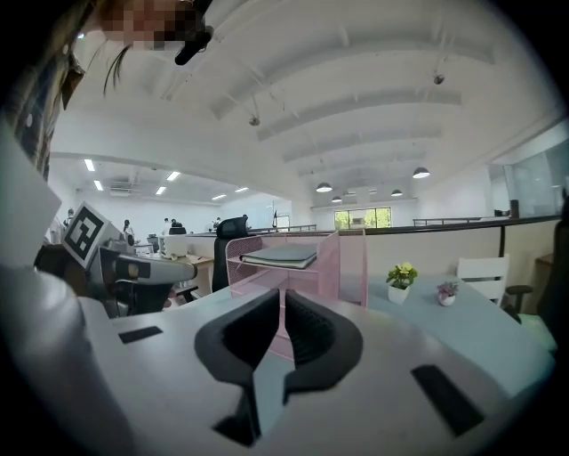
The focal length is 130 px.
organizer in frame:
Yes
